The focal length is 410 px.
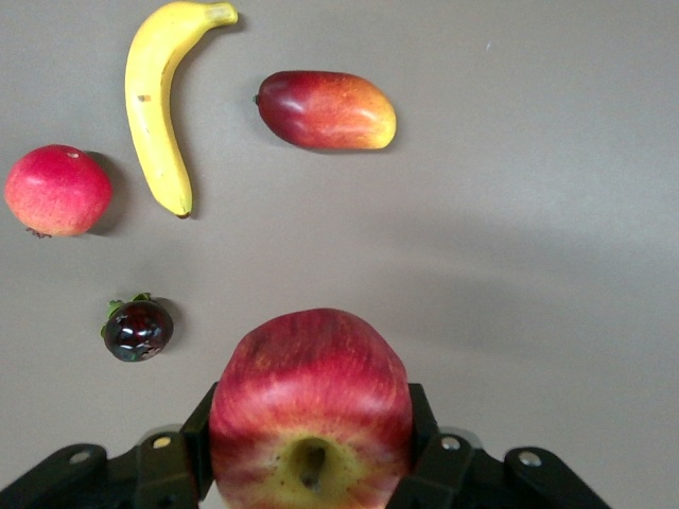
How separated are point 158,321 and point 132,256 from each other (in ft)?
0.250

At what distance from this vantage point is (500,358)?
443 mm

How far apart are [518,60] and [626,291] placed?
0.261 meters

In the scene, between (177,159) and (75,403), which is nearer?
(177,159)

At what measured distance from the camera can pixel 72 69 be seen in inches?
14.91

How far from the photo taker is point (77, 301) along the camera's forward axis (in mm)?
424

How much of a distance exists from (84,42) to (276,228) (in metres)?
0.243

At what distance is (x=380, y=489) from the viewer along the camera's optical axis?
121 mm

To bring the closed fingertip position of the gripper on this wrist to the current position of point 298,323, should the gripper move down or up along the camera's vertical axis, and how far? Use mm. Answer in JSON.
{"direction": "up", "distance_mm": 40}

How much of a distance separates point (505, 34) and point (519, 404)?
0.380 m

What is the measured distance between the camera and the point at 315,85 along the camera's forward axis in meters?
0.334

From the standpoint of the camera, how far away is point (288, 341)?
0.423 feet

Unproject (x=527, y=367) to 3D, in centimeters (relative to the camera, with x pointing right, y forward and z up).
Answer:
(20.1, 44.5, -11.8)

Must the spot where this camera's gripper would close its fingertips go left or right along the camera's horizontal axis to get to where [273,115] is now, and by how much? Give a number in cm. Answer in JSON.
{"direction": "left", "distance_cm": 4.9}

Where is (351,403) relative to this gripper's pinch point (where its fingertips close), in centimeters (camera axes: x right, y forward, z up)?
(1.3, -4.9, 2.2)

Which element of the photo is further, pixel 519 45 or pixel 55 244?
pixel 55 244

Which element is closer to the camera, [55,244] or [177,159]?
[177,159]

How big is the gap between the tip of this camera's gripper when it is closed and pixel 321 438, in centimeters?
5.0

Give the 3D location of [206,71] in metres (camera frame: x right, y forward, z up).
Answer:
(-0.127, 0.381, 0.175)

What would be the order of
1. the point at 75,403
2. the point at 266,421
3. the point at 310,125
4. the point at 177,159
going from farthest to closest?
the point at 75,403, the point at 177,159, the point at 310,125, the point at 266,421

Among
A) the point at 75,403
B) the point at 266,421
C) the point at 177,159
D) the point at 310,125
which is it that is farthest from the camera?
the point at 75,403

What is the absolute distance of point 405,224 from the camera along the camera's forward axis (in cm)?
41.2

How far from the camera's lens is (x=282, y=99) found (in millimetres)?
338

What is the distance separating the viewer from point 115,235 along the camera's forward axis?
0.411 metres

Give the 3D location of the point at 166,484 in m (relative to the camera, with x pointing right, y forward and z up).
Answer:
(-0.039, 0.089, -0.049)

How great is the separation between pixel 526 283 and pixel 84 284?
1.502 feet

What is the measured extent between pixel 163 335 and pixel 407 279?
0.248 meters
